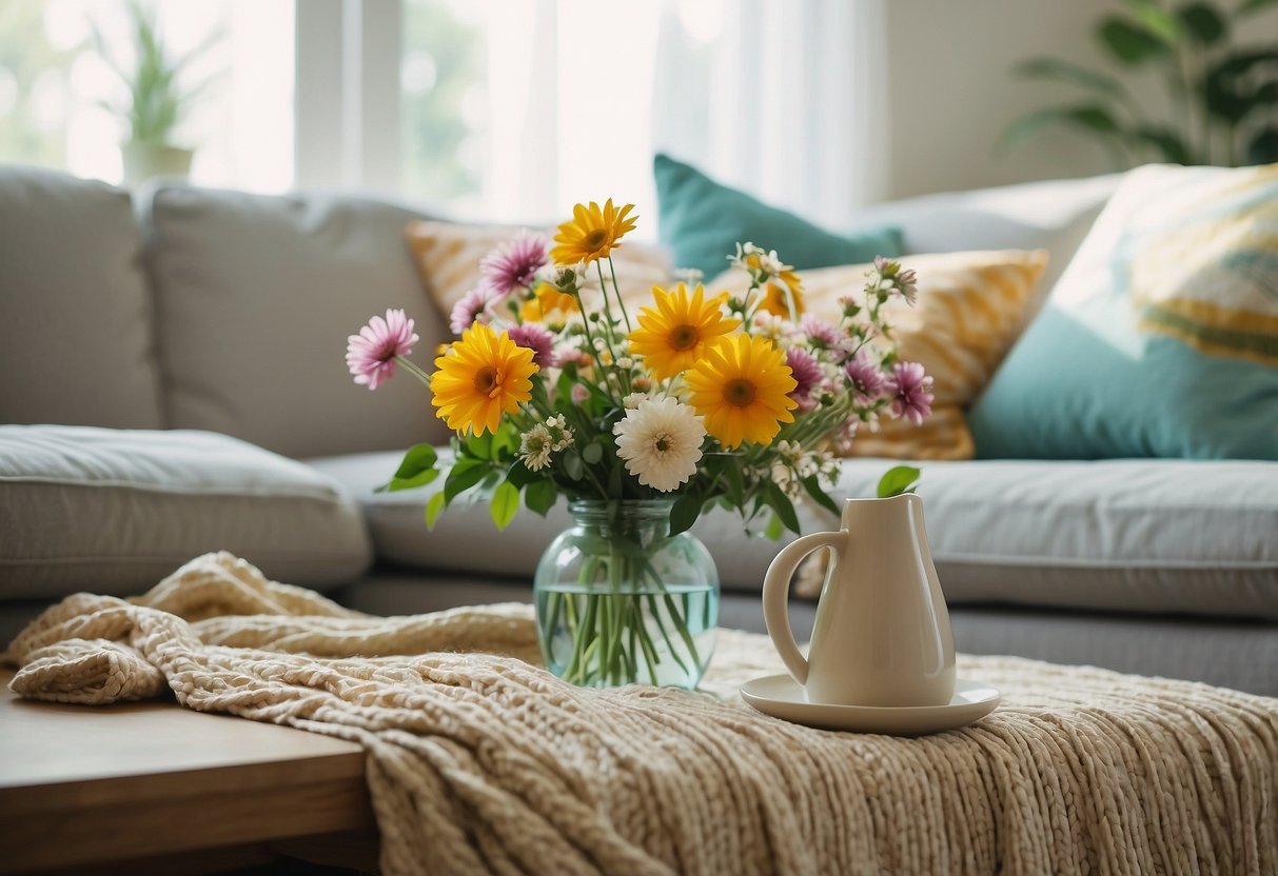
- the flower bouquet/the teal throw pillow near (748, 221) farther from lens: teal throw pillow
- depth reading for the light gray pillow near (286, 318) (m): 2.4
- camera proximity the point at (907, 733) vs the patterned throw pillow near (936, 336): point at (907, 733)
- distance from camera to the white saucer (m): 1.4
- depth of the point at (1231, 671) (m): 1.7
- further back: the point at (456, 168) or the point at (990, 581): point at (456, 168)
- spatial distance the patterned throw pillow near (936, 336) to the flower bouquet near (643, 425) (m): 0.9
